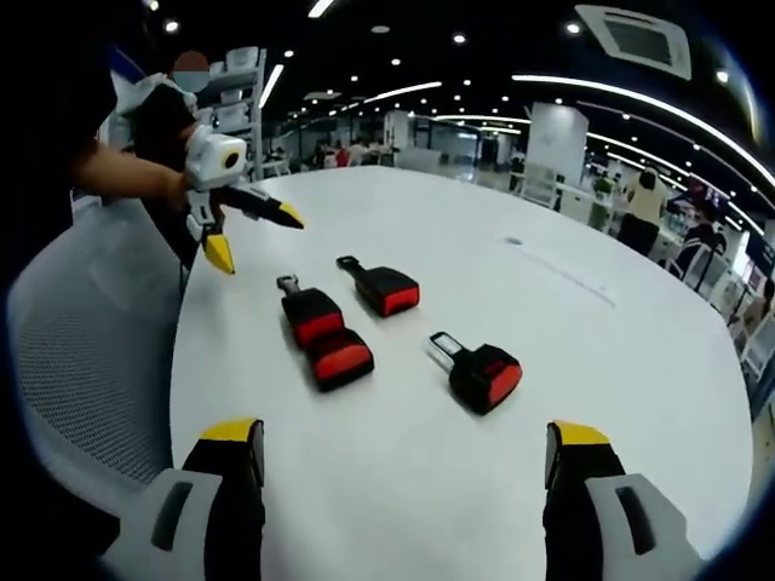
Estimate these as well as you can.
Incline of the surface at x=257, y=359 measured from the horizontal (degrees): 0°
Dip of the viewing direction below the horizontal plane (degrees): 33°
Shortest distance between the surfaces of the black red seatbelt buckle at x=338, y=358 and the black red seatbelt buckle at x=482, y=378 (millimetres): 60 millimeters
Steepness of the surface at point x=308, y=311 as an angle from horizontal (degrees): 4°
